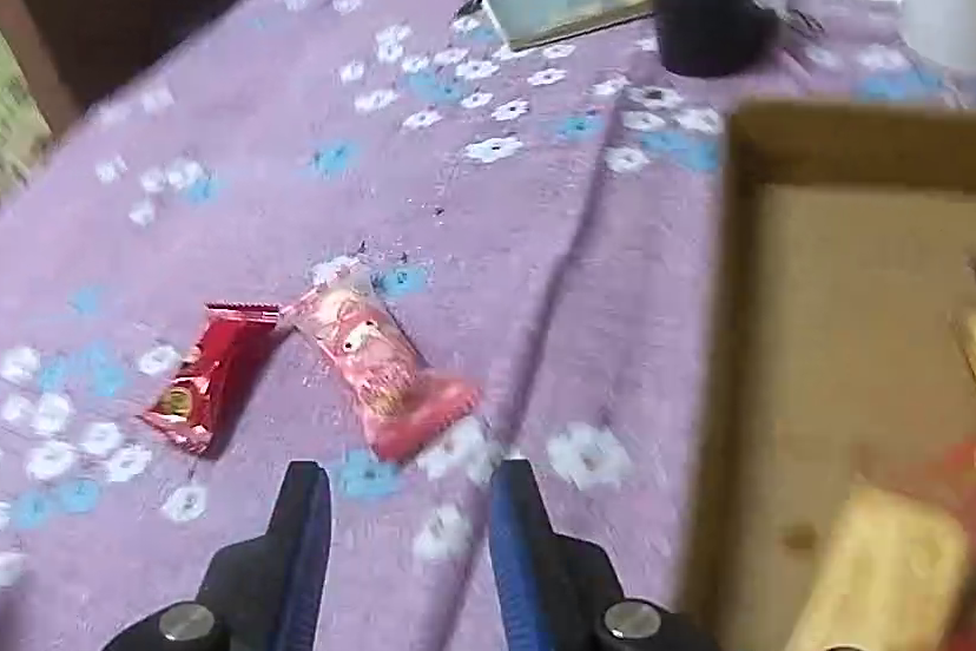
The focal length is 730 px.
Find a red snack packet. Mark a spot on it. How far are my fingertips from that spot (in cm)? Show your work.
Where the fingertips would meet: pixel (416, 492), depth ≈ 12.9 cm
Red snack packet: pixel (210, 380), depth ≈ 27.6 cm
Ahead = object depth - fingertip depth = 27.6 - 12.9 = 14.7 cm
Right of the fingertips ≈ -8.0 cm
Down from the fingertips ≈ -0.2 cm
Distance = √(ahead² + right² + down²) = √(14.7² + (-8.0)² + (-0.2)²) = 16.7 cm
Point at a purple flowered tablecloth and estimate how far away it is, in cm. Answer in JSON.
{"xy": [298, 162], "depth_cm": 39.6}
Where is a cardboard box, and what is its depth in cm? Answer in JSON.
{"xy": [935, 126], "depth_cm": 22.1}
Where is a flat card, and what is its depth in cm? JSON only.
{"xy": [569, 2], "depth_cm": 43.7}
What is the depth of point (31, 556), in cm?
25.5
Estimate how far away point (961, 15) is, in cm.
26.6
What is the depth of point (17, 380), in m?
0.339
